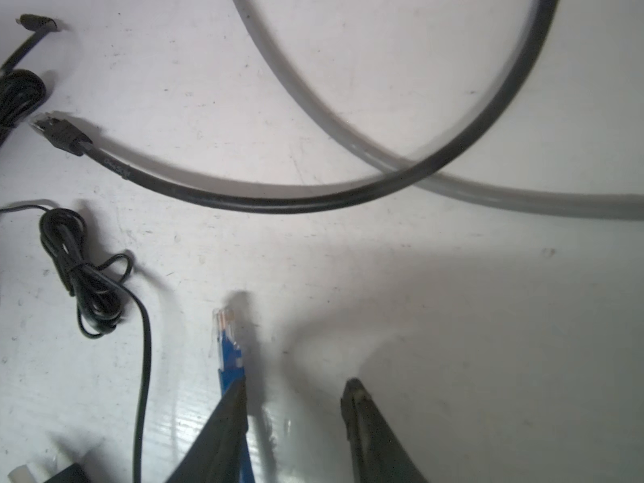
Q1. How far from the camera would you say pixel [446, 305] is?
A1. roughly 106 mm

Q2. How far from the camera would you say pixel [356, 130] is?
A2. roughly 119 mm

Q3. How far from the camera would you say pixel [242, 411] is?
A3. roughly 89 mm

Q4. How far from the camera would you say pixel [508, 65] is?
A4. roughly 114 mm

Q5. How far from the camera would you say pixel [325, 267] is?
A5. roughly 114 mm

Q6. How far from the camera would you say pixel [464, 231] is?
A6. roughly 109 mm

